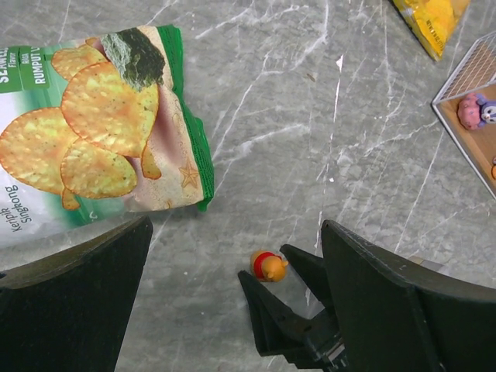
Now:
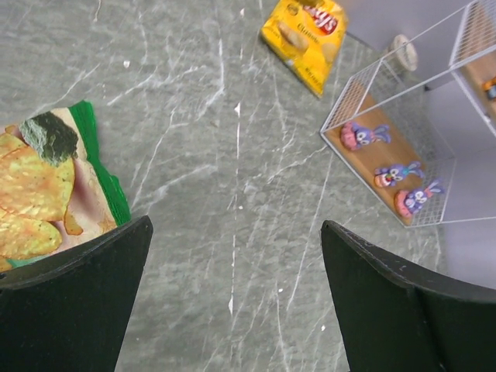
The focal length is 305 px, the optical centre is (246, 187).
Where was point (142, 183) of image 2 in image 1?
[224, 134]
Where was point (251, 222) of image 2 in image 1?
[341, 199]
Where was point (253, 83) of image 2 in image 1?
[361, 33]
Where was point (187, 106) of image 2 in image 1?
[283, 51]
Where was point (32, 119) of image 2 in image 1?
[116, 33]
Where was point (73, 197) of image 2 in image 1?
[154, 131]
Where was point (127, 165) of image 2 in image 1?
[210, 111]
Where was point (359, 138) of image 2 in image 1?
[486, 114]
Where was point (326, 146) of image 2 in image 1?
[437, 121]
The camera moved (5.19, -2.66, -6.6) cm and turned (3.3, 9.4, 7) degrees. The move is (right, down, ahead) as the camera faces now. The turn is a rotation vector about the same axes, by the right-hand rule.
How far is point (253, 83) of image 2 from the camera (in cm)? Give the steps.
In image 1: (361, 33)
Lens distortion: small
With the camera's turn undone = (361, 33) rotated by (-3.3, -9.4, -7) degrees = (288, 51)
Shift in x = 288 - 253 = 35 px
Pixels from centre = 288 - 246 = 42 px
Depth = (focal length * move right - pixels from centre * move ahead) / shift = (305 * 5.19 - 42 * (-6.6)) / 35 = (1582.95 - (-277.2)) / 35 = 1860.15 / 35 = 53.1 cm
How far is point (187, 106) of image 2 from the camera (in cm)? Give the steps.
In image 1: (283, 51)
Lens distortion: small
With the camera's turn undone = (283, 51) rotated by (-3.3, -9.4, -7) degrees = (217, 71)
Shift in y = 71 - 106 = -35 px
Pixels from centre = 71 - 187 = -116 px
Depth = (focal length * move down - pixels from centre * move ahead) / shift = (305 * (-2.66) - (-116) * (-6.6)) / (-35) = (-811.3 - 765.6) / (-35) = -1576.9 / (-35) = 45.1 cm
